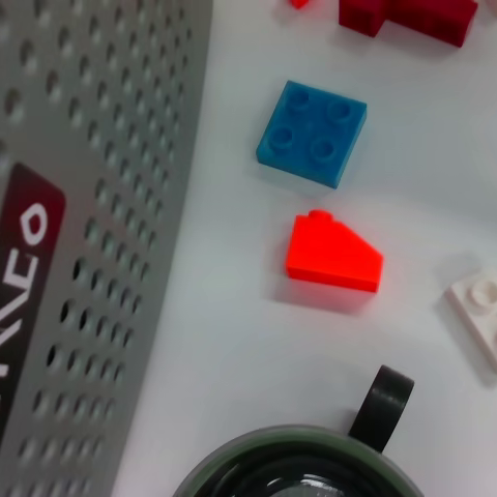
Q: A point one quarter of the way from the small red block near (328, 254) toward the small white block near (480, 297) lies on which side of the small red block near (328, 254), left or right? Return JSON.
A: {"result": "right"}
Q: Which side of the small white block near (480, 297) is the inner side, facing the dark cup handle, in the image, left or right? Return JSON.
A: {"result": "left"}
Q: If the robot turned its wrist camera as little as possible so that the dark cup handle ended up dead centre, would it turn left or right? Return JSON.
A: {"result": "right"}
